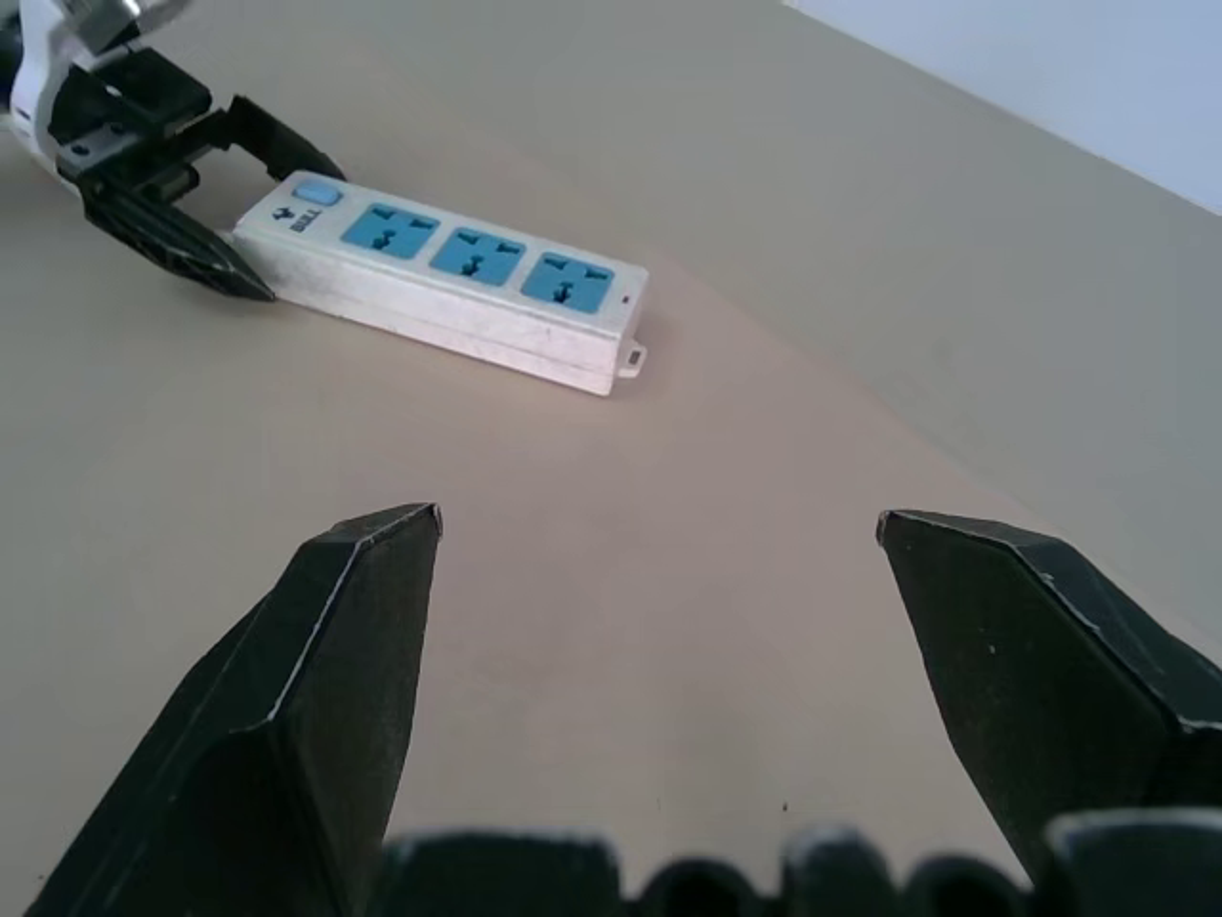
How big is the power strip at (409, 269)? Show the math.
Physical size ≈ 17.3 cm
Edge pixels: (241, 220), (632, 334)
Size in pixels = √((632 - 241)² + (334 - 220)²) = 407 px
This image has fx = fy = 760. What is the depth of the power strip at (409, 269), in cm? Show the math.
Depth = focal length × physical size / size in pixels = 760 × 17.3 / 407 = 32.3 cm
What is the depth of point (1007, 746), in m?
0.075
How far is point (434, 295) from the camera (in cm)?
31.7
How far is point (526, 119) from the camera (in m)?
0.491
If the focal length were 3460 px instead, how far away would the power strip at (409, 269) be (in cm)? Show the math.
Depth = focal length × physical size / size in pixels = 3460 × 17.3 / 407 = 147.1 cm
